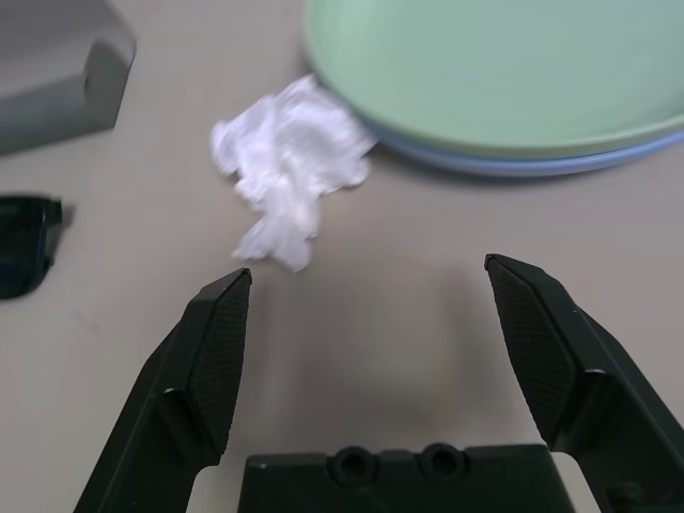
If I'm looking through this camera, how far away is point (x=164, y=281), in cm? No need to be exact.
20
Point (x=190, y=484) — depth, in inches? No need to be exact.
3
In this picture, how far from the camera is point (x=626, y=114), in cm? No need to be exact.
17
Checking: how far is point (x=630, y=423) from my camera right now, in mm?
72
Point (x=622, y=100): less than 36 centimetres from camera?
yes
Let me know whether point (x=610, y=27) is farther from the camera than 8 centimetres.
yes
